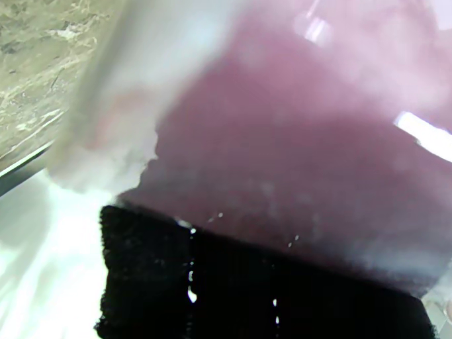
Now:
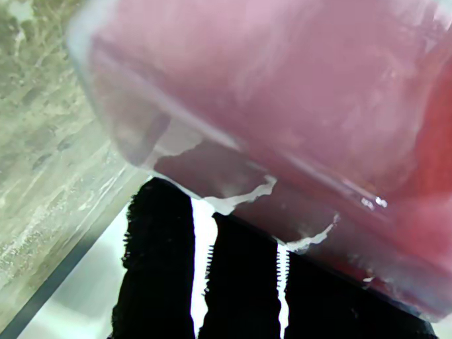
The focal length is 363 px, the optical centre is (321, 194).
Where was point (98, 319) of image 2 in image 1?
[15, 248]
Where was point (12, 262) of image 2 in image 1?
out of view
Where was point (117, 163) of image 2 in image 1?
[65, 97]
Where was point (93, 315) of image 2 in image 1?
[11, 243]
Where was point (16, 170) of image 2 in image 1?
out of view
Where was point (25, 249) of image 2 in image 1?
out of view
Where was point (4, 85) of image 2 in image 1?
out of view
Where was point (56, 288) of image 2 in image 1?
out of view
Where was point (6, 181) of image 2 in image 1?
out of view
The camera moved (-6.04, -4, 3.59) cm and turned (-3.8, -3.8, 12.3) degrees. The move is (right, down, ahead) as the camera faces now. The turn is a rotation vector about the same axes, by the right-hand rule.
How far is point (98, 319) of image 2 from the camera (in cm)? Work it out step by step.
In image 1: (15, 248)
Lens distortion: small
Corrected for the turn = (15, 248) rotated by (3.8, 3.8, -12.3) degrees = (72, 279)
Parallax in y = 279 - 319 = -40 px
Pixels from centre = 279 - 194 = 85 px
Depth = (focal length * move down - pixels from centre * move ahead) / parallax = (363 * (-4) - 85 * 3.59) / (-40) = (-1452 - 305.15) / (-40) = -1757.15 / (-40) = 43.9 cm
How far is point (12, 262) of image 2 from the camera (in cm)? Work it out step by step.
In image 1: out of view, so can't triangulate
Depth by eye ~ 26.4 cm
